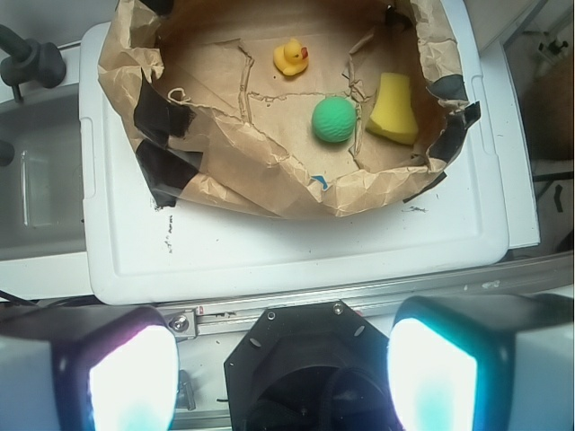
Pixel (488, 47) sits 297 mm from the camera.
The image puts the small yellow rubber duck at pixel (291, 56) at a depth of 272 mm.
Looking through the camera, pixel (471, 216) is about 284 mm away.
